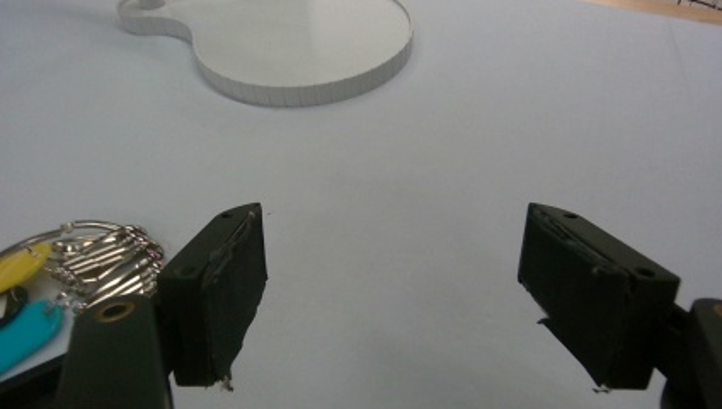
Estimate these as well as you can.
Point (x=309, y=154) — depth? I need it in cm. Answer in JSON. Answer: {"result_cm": 21.7}
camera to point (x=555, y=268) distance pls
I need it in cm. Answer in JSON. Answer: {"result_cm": 7.8}
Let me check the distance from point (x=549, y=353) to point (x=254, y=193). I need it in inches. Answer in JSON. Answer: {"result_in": 6.2}
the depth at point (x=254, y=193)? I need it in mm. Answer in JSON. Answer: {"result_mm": 200}
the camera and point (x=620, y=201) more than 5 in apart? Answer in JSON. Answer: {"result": true}
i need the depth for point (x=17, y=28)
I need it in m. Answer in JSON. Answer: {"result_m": 0.321}
